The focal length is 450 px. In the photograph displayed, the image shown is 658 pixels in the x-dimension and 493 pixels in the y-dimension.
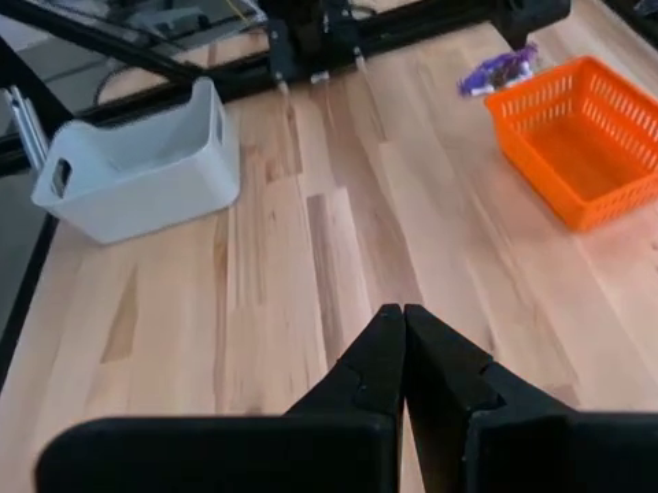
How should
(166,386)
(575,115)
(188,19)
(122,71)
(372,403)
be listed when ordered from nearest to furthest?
(372,403), (166,386), (575,115), (122,71), (188,19)

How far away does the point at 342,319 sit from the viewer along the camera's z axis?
1.229ft

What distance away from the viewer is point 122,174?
57.8 cm

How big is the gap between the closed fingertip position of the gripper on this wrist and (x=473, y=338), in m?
0.247

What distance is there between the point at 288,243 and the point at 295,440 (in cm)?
40.9

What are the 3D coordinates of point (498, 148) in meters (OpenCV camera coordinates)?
(0.170, -0.099, 0.433)

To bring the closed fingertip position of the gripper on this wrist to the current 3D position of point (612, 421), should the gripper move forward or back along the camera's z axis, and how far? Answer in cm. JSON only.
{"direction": "back", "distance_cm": 7.5}

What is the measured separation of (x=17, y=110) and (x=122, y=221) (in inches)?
9.36

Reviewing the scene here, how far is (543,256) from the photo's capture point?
352mm

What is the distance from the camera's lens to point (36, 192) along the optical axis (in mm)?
472

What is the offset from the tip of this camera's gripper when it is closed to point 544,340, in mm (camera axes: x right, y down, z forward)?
(140, 51, 206)

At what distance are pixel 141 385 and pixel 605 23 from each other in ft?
2.063

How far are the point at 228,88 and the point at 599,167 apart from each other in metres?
0.465

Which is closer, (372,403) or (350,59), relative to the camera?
(372,403)

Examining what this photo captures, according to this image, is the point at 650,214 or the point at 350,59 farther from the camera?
the point at 350,59

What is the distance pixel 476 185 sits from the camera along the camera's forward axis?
16.33 inches

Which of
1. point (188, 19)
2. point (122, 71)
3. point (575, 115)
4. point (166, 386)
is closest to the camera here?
point (166, 386)

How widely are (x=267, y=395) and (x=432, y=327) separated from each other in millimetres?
294

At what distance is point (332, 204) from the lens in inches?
17.90

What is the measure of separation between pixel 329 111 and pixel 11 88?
0.389m

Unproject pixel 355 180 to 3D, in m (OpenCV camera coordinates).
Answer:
(0.029, -0.070, 0.464)

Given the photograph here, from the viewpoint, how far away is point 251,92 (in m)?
0.612

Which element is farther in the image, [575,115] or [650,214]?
[575,115]

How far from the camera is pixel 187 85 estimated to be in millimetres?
599

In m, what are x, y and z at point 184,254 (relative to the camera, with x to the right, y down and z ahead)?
(-0.149, 0.008, 0.473)

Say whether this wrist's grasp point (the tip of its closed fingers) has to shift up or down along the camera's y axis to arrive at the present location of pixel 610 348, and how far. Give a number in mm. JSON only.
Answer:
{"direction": "down", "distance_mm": 54}

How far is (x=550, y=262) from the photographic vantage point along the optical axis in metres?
0.347
